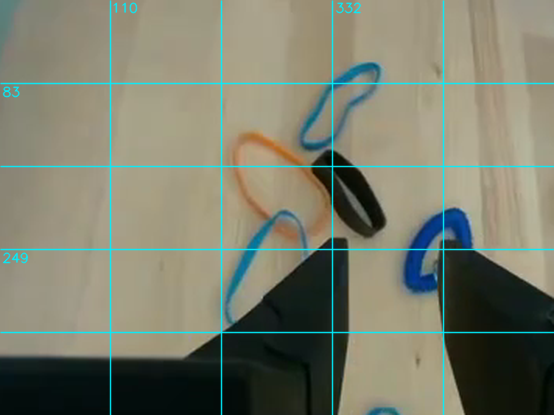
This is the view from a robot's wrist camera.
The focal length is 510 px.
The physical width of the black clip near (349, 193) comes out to 2.5 cm.
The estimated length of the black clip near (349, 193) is 5.7 cm.
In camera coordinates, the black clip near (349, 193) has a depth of 30.6 cm.
